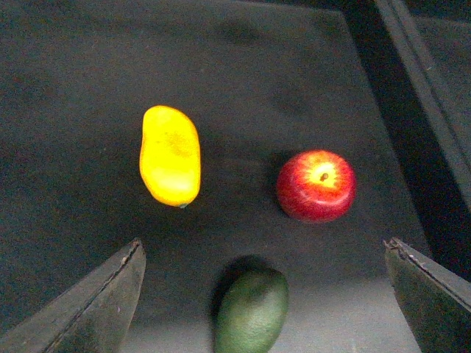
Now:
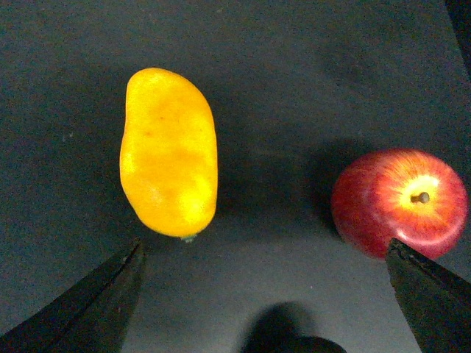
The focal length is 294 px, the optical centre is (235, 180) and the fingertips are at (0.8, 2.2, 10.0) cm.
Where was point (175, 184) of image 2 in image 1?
[173, 170]
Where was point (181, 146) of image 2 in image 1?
[177, 149]
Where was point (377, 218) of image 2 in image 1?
[297, 189]
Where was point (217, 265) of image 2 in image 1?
[202, 230]
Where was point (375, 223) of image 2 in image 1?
[296, 192]
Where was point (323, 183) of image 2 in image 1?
[273, 177]
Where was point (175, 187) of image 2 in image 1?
[173, 172]
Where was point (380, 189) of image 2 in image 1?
[298, 171]
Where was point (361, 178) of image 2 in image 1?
[289, 166]
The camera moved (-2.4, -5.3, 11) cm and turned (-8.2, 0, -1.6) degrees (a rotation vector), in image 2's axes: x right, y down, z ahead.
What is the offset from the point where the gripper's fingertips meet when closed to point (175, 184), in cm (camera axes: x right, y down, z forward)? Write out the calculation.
In image 1: (173, 170)
Lens distortion: small
Corrected for the turn = (173, 170) rotated by (8.2, 0, 1.6) degrees = (173, 126)
Disparity in y = 126 − 184 = -58 px
Pixels from centre = 126 − 180 = -54 px
Depth = (focal length × move down − pixels from centre × move ahead) ÷ disparity = (294 × (-5.3) − (-54) × 11) ÷ (-58) = (-1558.2 − (-594)) ÷ (-58) = -964.2 ÷ (-58) = 16.6 cm
Right of the camera = (x − centre x) × depth ÷ focal length = (175 − 235) × 16.6 ÷ 294 = -3.4 cm
Down from the camera = (y − centre y) × depth ÷ focal length = (184 − 180) × 16.6 ÷ 294 = 0.2 cm
Offset = (right, down, depth) − fingertips = (-3.4, 0.2, 16.6) − (0.8, 2.2, 10.0) = (-4.2, -2.0, 6.6) cm
Between the fingers? no
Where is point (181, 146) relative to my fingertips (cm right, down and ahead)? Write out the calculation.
In image 1: (177, 149)
Lens distortion: small
Corrected for the turn = (177, 149) rotated by (8.2, 0, 1.6) degrees = (177, 104)
Disparity in y = 104 − 146 = -42 px
Pixels from centre = 104 − 180 = -76 px
Depth = (focal length × move down − pixels from centre × move ahead) ÷ disparity = (294 × (-5.3) − (-76) × 11) ÷ (-42) = (-1558.2 − (-836)) ÷ (-42) = -722.2 ÷ (-42) = 17.2 cm
Right of the camera = (x − centre x) × depth ÷ focal length = (181 − 235) × 17.2 ÷ 294 = -3.2 cm
Down from the camera = (y − centre y) × depth ÷ focal length = (146 − 180) × 17.2 ÷ 294 = -2.0 cm
Offset = (right, down, depth) − fingertips = (-3.2, -2.0, 17.2) − (0.8, 2.2, 10.0) = (-4.0, -4.2, 7.2) cm
Between the fingers? no
